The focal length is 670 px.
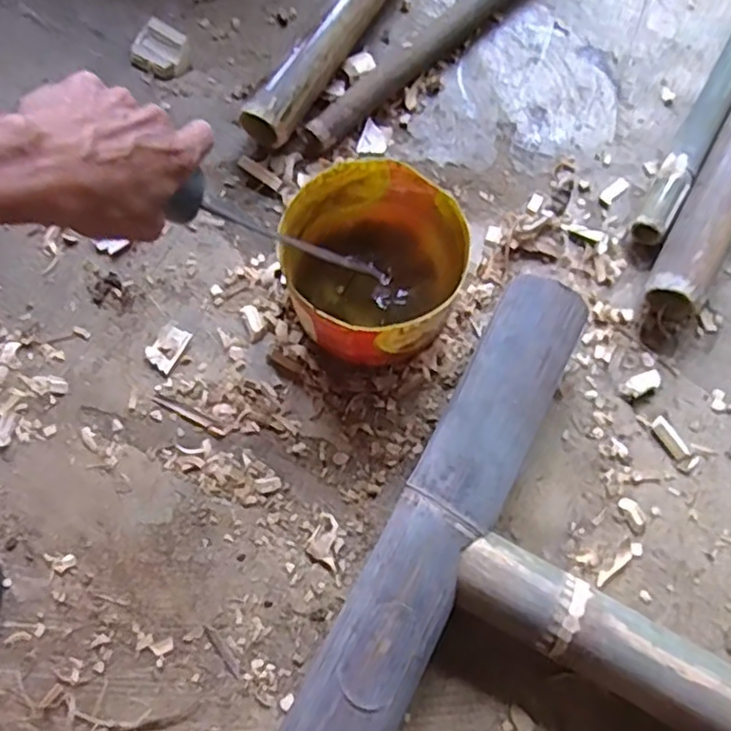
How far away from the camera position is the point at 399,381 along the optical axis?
57.2 cm

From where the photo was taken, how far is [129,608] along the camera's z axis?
520 mm

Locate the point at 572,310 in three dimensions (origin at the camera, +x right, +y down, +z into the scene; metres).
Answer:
(0.160, -0.042, 0.519)

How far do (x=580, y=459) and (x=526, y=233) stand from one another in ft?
0.669

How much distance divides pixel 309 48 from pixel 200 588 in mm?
472

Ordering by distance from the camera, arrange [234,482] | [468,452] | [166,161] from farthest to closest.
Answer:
[234,482] → [468,452] → [166,161]

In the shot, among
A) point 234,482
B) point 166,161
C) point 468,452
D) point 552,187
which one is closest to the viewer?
point 166,161

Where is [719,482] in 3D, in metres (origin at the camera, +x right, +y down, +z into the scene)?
(0.289, 0.096, 0.550)

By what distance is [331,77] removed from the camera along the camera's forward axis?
64.3 centimetres

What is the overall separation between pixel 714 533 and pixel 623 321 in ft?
0.617

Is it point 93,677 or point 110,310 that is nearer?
point 93,677

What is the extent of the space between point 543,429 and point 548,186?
0.231 metres

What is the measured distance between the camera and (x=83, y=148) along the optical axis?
0.311 meters

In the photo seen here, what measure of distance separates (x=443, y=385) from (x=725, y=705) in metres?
0.297

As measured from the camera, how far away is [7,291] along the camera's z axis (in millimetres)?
598

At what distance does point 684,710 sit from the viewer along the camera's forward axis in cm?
44.5

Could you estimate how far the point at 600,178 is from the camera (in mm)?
634

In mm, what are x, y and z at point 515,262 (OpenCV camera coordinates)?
(136, -93, 607)

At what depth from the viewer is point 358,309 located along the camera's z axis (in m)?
0.576

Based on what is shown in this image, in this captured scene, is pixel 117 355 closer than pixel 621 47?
Yes

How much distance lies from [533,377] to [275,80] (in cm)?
35.2

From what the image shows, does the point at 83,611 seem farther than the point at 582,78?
No

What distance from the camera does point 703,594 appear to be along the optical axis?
1.721ft
